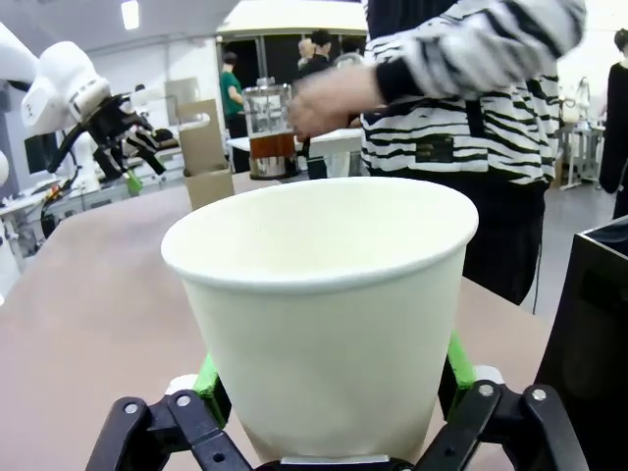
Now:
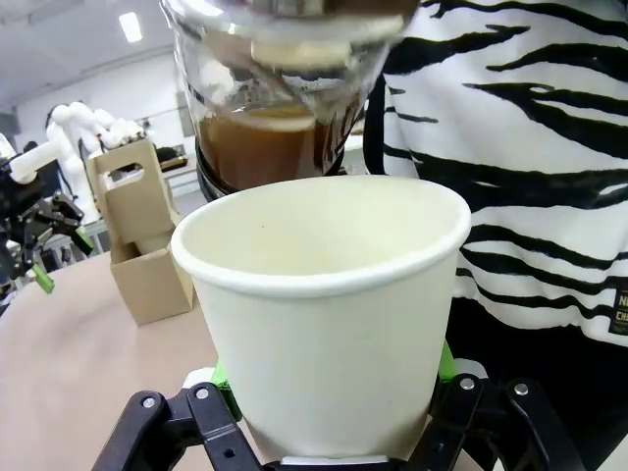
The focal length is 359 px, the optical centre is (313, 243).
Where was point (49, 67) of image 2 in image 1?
[47, 47]
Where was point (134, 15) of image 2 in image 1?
[135, 3]
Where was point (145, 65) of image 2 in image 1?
[138, 53]
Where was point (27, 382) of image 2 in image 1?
[106, 260]
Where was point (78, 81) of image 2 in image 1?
hidden
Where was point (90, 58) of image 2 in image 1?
[87, 42]
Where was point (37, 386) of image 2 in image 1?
[118, 260]
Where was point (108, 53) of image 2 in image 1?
[104, 39]
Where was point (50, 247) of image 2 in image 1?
[51, 213]
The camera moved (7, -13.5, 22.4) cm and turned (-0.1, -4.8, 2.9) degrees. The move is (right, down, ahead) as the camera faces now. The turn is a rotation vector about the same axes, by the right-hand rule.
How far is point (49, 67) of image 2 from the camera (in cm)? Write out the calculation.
Same point in image 1: (47, 47)
Lens distortion: too large to triangulate
Estimated depth ≈ 348.7 cm
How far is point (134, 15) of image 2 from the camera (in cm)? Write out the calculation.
Same point in image 1: (135, 3)
Lens distortion: too large to triangulate
Estimated depth ≈ 309.5 cm
